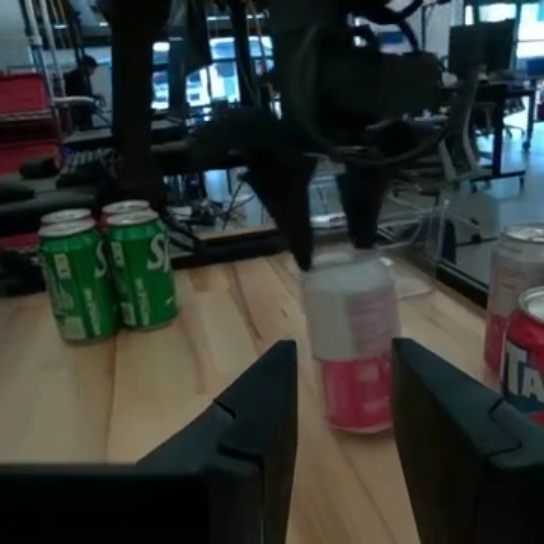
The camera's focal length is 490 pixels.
Does `assert z(the green can located at (74, 262)) <= z(the white can located at (349, 284))` pass, with z the distance along the camera's optical axis?
No

Pushing the green can located at (74, 262) from its left side in the image, would it travel toward the middle or the edge of the photo?
The middle

Were the two exactly the same model, which would appear bigger in this gripper's view, the green can located at (74, 262) or the white can located at (349, 284)?
The white can

If you flipped this picture across its horizontal axis, on which side of the white can located at (349, 284) would the green can located at (74, 262) be: left or right?
Left

